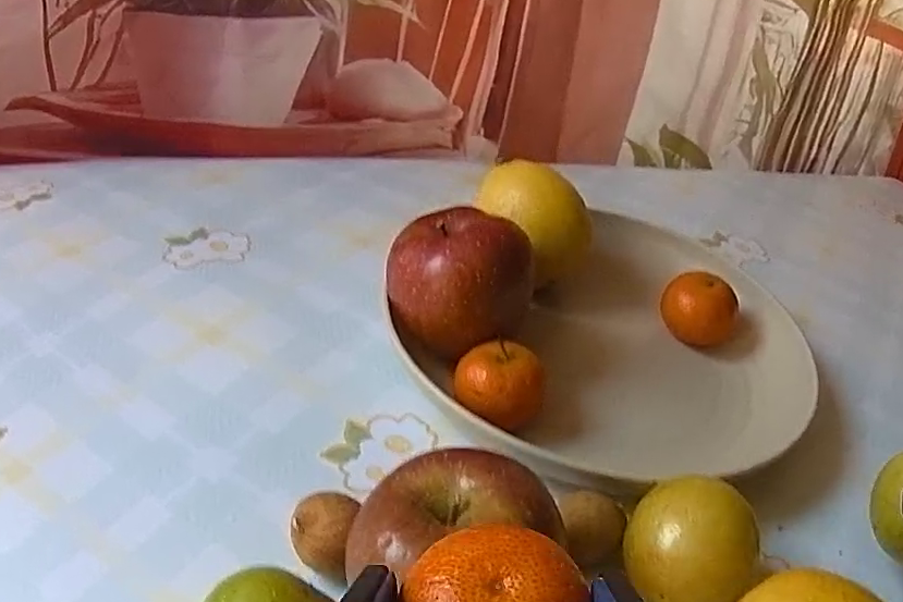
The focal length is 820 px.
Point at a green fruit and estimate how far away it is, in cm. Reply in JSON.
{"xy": [253, 592], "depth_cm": 20.0}
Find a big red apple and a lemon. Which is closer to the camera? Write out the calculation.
Big red apple: pixel (459, 273), depth ~ 30.5 cm
Lemon: pixel (519, 189), depth ~ 36.7 cm
Depths: 30.5 < 36.7
Answer: big red apple
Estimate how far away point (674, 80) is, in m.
0.629
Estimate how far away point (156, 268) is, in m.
0.370
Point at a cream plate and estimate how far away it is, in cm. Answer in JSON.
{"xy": [641, 406], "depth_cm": 34.5}
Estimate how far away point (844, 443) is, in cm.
35.5
